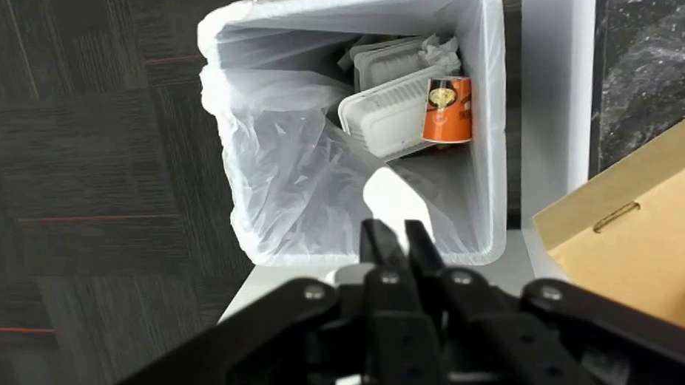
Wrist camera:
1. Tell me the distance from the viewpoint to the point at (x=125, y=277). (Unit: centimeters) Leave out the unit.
187.4
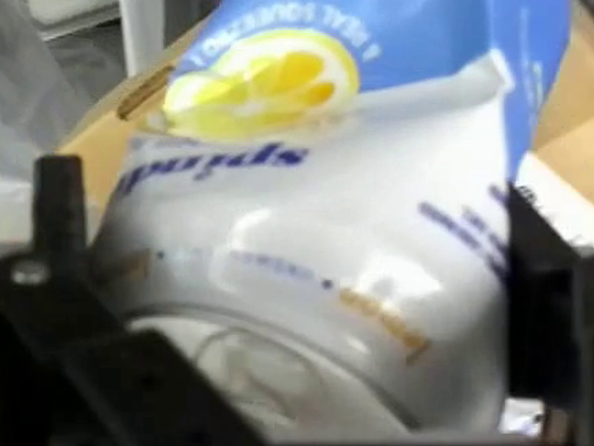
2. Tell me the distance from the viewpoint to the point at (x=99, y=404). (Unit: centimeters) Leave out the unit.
9.2
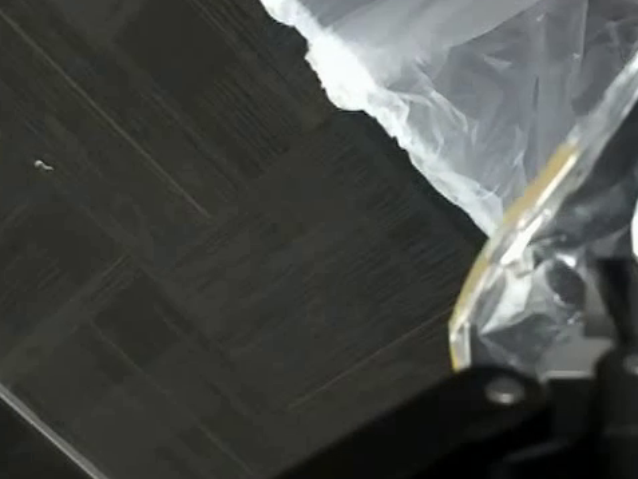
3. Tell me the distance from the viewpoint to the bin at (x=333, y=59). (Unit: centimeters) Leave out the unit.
72.5
